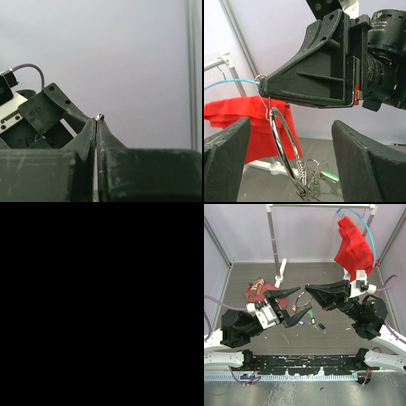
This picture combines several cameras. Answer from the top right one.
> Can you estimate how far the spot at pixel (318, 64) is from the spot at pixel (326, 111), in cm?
That's roughly 73.3 cm.
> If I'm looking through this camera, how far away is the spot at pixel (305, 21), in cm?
About 72.8 cm.
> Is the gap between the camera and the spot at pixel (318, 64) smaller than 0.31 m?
Yes.
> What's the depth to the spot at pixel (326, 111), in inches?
Somewhere near 35.3 in.
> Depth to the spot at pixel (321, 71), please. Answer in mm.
177 mm or so.
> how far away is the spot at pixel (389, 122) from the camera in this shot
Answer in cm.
That's 78.6 cm.
